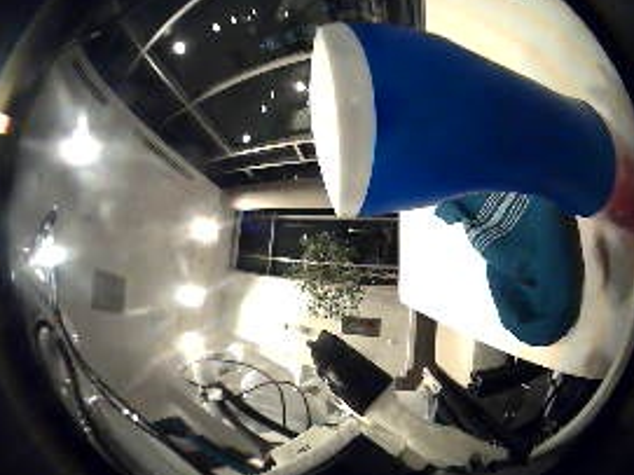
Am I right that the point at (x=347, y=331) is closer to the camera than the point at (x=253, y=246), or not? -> Yes
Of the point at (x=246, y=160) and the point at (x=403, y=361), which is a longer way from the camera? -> The point at (x=246, y=160)
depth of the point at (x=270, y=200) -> 10.1ft
